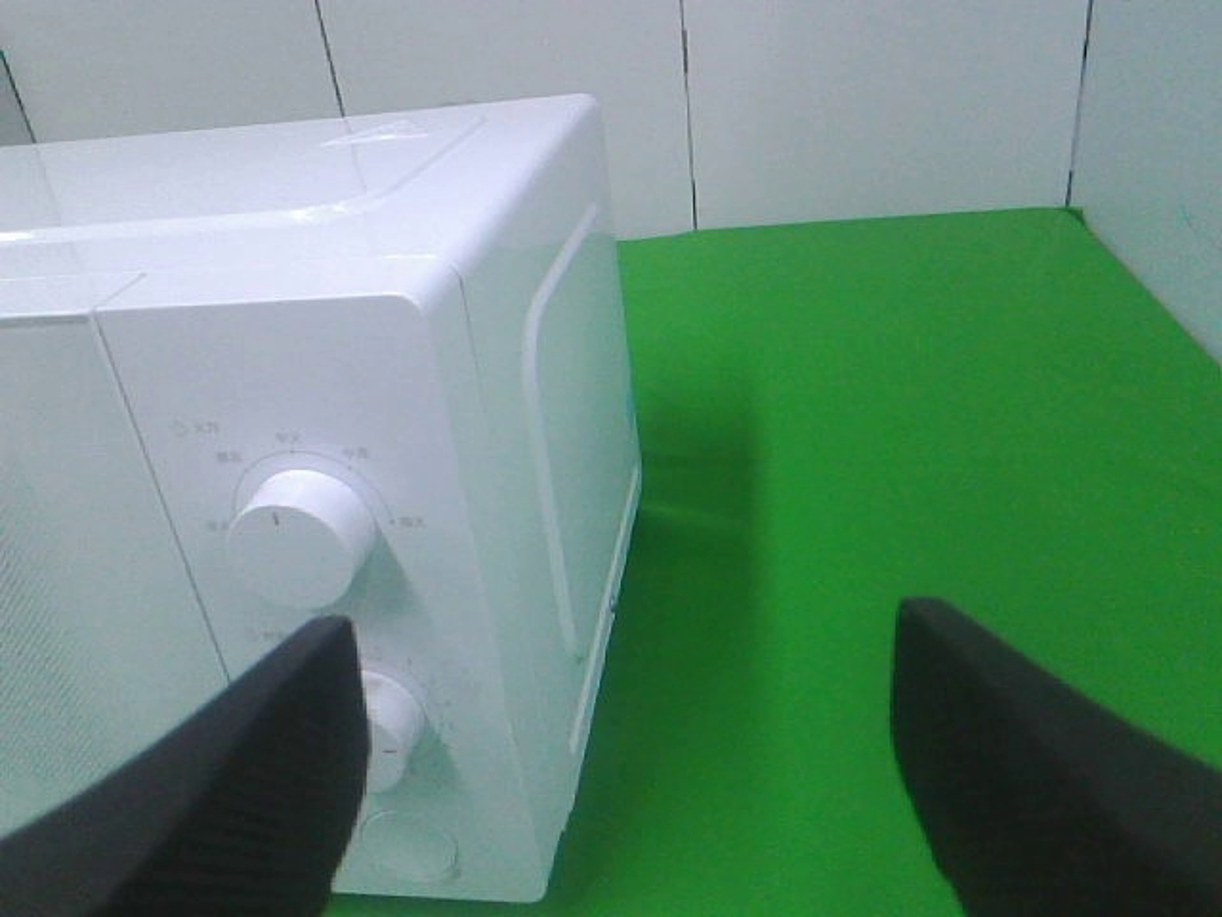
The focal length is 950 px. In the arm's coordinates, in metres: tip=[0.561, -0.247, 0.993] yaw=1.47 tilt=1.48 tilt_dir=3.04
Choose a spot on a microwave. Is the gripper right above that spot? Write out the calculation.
Microwave: at (287, 381)
Spot straight below the gripper: below the picture
Error right in the picture: about -0.085 m
Error up in the picture: about 0.142 m
Picture right, in the arm's axes = (cos(yaw), sin(yaw)) = (cos(1.47), sin(1.47)) = (0.101, 0.995)
Picture up, in the arm's axes = (-sin(yaw), cos(yaw)) = (-0.995, 0.101)
Move = error right * picture right + error up * picture up = -0.085 * (0.101, 0.995) + 0.142 * (-0.995, 0.101) = (-0.150, -0.070) m
Target = tip + move = (0.561, -0.247) + (-0.150, -0.070) = (0.411, -0.317) m
Distance to move = sqrt((-0.150)^2 + (-0.070)^2) = 0.166 m
Lined up (within 0.02 m)? 0.166 >= 0.02, so no
